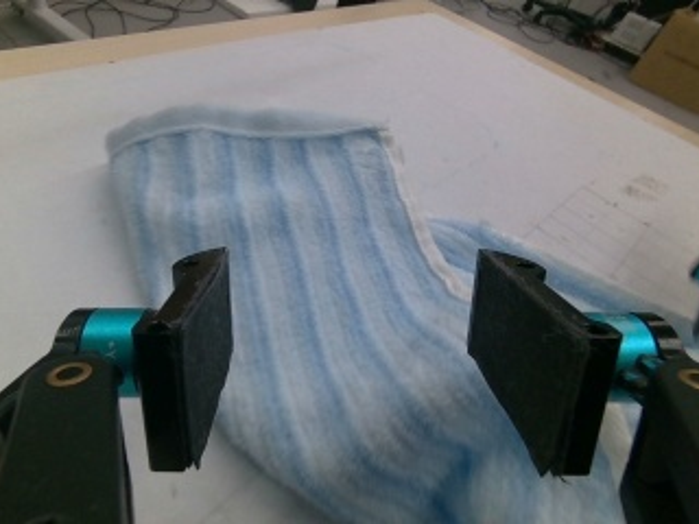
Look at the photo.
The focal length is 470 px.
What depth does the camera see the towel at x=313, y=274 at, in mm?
It's about 193 mm away.
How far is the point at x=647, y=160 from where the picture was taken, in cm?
Around 41.2 cm.
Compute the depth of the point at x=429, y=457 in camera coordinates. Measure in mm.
Depth: 153 mm.
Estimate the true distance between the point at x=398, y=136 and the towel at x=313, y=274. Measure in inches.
About 6.7 in, straight-line.
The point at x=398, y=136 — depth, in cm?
It's 32.8 cm away.
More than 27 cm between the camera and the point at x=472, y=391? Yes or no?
no
